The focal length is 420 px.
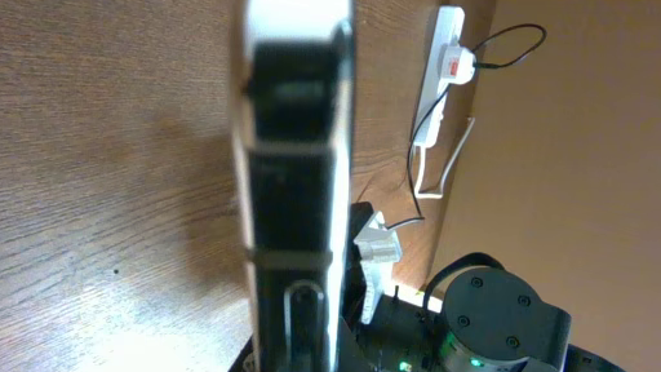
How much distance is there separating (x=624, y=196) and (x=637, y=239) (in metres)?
0.087

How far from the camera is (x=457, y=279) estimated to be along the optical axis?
26.3cm

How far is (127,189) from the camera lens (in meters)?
0.230

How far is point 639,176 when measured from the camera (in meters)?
0.837

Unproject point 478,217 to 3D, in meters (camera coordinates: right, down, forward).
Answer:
(0.352, 0.076, 1.020)

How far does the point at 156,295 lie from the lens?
0.272m

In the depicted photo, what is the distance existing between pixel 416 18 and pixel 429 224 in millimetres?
502

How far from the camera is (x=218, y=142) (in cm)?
28.5

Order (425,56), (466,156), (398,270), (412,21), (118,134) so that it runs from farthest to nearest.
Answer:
1. (466,156)
2. (398,270)
3. (425,56)
4. (412,21)
5. (118,134)

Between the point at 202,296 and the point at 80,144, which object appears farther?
the point at 202,296

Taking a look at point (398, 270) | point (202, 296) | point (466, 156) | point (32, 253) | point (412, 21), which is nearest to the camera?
point (32, 253)

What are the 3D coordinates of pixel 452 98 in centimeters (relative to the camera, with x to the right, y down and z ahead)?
(23.5, -16.8, 82.1)

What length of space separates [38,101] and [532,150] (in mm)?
951

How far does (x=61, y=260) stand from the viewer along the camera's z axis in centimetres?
20.6

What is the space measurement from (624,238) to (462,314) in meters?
0.800

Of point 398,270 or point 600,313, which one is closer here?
point 398,270

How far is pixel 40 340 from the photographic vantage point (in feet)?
0.678

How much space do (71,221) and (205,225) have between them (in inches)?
3.97

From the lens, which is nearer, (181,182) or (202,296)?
(181,182)

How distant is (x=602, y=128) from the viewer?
33.95 inches

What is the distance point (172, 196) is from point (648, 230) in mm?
928

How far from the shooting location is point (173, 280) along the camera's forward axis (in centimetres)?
28.1

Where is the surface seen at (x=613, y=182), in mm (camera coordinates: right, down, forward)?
(568, -6, 862)
